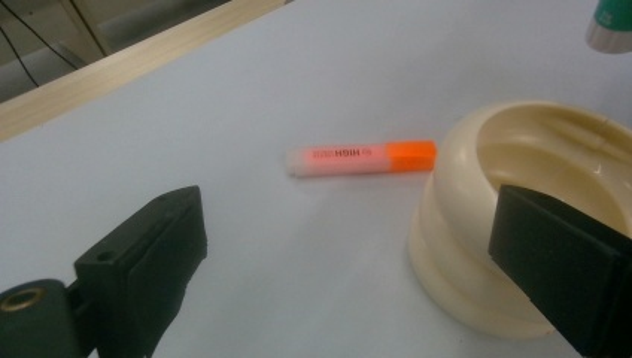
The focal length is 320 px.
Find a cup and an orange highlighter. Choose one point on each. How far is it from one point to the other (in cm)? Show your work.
Cup: at (459, 208), depth ≈ 13.9 cm
Orange highlighter: at (361, 157), depth ≈ 25.3 cm
Gap in the image plane ≈ 4.0 cm
Depth gap = 25.3 - 13.9 = 11.4 cm
Distance = sqrt(gap in the image plane^2 + depth gap^2) = sqrt(4.0^2 + 11.4^2) = 12.1 cm
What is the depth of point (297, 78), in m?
0.333
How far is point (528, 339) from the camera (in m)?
0.187
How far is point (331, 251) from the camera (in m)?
0.221
